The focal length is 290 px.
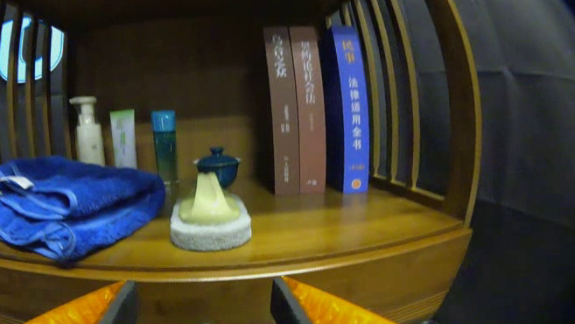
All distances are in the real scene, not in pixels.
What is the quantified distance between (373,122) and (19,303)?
0.517 meters

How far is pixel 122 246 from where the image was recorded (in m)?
0.210

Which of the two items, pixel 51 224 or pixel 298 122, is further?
pixel 298 122

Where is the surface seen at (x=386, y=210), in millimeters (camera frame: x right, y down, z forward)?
(120, 63, 322)

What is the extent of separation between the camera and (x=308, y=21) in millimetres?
548

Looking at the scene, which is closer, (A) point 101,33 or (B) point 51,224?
(B) point 51,224

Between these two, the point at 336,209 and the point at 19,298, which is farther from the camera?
the point at 336,209

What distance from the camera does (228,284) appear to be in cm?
18.3

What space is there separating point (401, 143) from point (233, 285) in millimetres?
319

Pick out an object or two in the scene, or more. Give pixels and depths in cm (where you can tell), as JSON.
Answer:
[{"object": "folded blue towel", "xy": [66, 204], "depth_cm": 19.0}, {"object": "dark blue lidded pot", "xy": [217, 165]}]

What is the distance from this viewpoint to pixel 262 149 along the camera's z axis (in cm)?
55.1

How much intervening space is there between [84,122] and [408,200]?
50.8 cm

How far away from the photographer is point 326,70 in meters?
0.403

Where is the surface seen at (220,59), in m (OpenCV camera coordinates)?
(-0.119, -0.226, 0.510)

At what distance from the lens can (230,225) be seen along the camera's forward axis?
0.765 ft

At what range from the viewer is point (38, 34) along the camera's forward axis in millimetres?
309

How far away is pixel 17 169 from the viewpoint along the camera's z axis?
21.7 cm

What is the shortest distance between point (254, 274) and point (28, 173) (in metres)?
0.281
